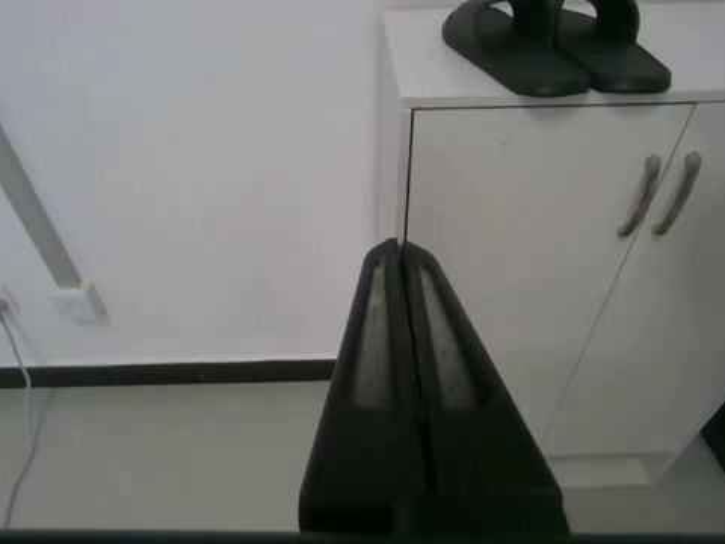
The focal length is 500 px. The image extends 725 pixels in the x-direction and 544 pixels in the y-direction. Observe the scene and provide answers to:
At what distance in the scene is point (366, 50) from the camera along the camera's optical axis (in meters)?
0.567

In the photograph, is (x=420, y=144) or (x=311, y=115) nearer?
(x=420, y=144)

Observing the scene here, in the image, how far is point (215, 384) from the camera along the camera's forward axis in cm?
94.0

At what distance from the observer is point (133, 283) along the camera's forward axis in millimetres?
780

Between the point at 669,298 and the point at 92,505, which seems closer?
the point at 669,298

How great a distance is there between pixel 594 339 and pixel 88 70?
65.3 centimetres

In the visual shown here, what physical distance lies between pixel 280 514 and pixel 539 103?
2.345 feet

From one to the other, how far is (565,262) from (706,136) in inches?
5.80

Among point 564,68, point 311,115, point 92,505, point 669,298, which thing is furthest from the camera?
point 92,505

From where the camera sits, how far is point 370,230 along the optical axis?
728 millimetres

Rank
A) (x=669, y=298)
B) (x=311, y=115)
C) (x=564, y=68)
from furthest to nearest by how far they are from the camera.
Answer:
(x=311, y=115)
(x=669, y=298)
(x=564, y=68)

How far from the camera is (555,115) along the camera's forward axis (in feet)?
1.205

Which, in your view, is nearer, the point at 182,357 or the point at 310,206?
the point at 310,206

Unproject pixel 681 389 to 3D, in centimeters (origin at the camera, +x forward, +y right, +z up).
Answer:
(61.3, 40.0, -14.7)

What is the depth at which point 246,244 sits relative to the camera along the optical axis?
739 millimetres

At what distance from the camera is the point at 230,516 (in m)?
0.782

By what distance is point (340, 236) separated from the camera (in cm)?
73.3

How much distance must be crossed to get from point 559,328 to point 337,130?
355mm

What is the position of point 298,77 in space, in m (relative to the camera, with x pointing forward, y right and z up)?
(0.587, -0.076, 0.230)

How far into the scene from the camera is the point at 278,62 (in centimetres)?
57.6

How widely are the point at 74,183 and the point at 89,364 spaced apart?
395 mm

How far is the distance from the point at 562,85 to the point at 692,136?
0.131 m

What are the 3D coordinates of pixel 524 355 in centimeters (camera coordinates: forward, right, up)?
(55.7, 18.3, -9.5)
